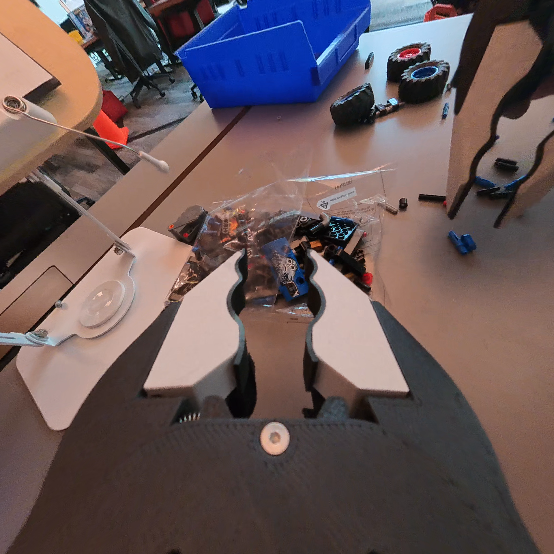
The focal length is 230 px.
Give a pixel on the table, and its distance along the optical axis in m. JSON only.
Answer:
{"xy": [419, 329], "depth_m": 0.176}

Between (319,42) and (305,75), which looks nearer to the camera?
(305,75)

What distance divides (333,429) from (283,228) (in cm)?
20.4

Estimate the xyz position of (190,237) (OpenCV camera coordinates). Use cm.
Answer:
(-11.0, -5.0, 29.4)

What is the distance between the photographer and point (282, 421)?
5.2 cm

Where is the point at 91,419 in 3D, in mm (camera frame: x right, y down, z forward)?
(-45, 34, 56)

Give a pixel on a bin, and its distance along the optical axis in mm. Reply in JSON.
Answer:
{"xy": [269, 56], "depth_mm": 361}

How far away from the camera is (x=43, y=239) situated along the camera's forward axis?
3.591ft

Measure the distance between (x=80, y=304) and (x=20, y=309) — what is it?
0.13 metres

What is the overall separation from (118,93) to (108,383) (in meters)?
5.49

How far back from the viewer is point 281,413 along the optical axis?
0.574 feet

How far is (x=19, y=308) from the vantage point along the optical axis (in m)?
0.35

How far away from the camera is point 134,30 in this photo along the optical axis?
2.67 m

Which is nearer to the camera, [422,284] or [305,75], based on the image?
[422,284]

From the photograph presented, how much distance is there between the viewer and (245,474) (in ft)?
0.14

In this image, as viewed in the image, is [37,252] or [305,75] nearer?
[305,75]

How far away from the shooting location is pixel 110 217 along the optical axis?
0.41 metres

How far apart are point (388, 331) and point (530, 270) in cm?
18.0

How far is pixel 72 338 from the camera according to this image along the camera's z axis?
0.28 m
